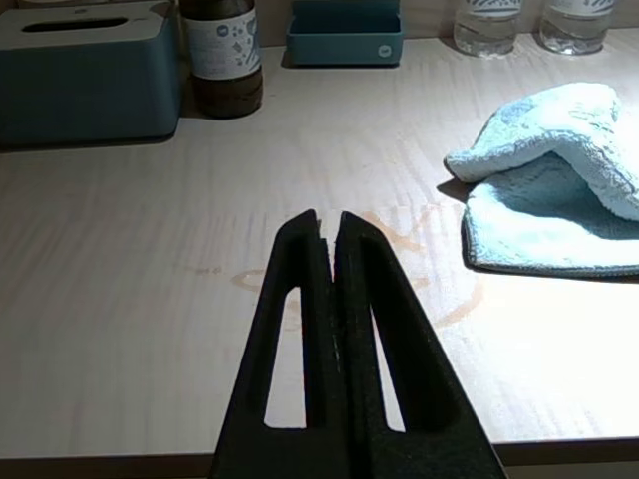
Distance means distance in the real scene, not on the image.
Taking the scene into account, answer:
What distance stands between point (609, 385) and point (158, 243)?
0.941 feet

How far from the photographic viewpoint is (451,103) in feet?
1.982

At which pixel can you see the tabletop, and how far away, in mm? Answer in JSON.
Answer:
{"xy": [78, 332], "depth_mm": 376}

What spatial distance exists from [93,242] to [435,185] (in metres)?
0.251

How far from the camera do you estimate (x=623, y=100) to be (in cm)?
60.4

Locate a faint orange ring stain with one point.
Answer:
(462, 313)

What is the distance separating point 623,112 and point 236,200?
0.350 meters

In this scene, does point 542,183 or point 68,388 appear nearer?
point 68,388

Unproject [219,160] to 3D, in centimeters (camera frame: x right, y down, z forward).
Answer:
(-8.1, -6.4, 52.8)

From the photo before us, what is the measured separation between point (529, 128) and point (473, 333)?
14.6 centimetres

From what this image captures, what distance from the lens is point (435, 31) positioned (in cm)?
72.9

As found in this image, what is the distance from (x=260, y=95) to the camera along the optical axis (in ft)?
1.958

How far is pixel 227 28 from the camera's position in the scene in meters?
0.536

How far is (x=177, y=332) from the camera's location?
375 millimetres

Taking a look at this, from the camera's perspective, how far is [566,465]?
32.3 centimetres

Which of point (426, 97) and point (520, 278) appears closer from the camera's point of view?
point (520, 278)

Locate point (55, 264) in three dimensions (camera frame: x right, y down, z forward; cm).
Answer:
(-17.8, 1.7, 42.7)

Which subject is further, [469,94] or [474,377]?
[469,94]

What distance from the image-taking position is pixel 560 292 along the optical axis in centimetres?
39.7
